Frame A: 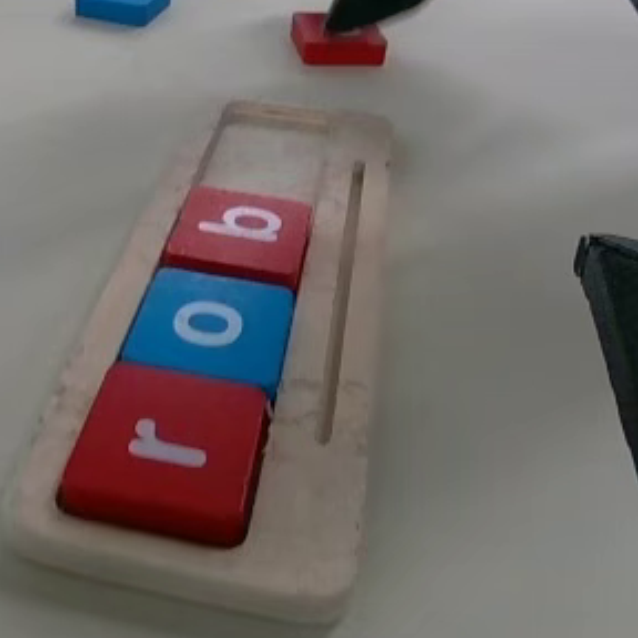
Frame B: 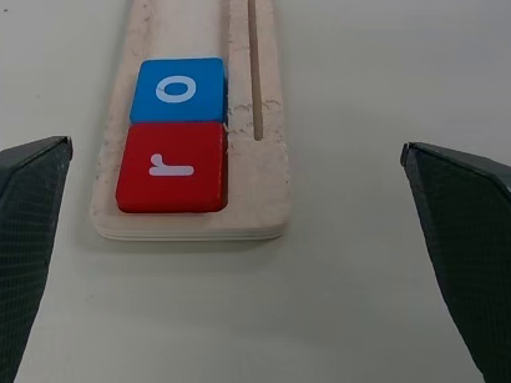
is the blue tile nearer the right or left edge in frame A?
left
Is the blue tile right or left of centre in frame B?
left
